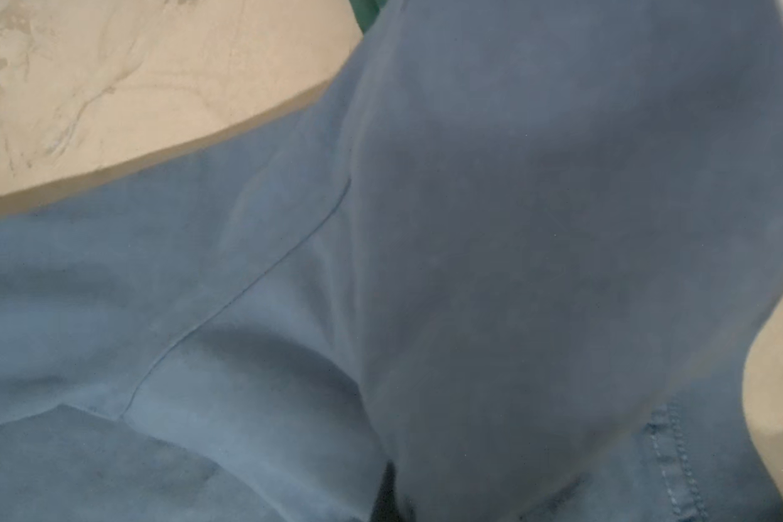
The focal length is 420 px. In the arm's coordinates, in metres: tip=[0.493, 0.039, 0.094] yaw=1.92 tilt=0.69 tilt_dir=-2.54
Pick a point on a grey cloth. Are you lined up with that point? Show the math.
Grey cloth: at (235, 280)
Where the gripper would land if lowered straight down: (454, 403)
Gap right in the image: about -0.090 m
Gap up in the image: about 0.045 m
Image right, in the arm's axes = (cos(yaw), sin(yaw)) = (cos(1.92), sin(1.92)) = (-0.342, 0.940)
Image up, in the arm's axes = (-sin(yaw), cos(yaw)) = (-0.940, -0.342)
Move = gap right * image right + gap up * image up = -0.090 * (-0.342, 0.940) + 0.045 * (-0.940, -0.342) = (-0.012, -0.100) m
New position = tip + move = (0.493, 0.039) + (-0.012, -0.100) = (0.481, -0.061) m
Length of the move = sqrt((-0.012)^2 + (-0.100)^2) = 0.101 m
Lined up (within 0.02 m)? 0.101 >= 0.02, so no
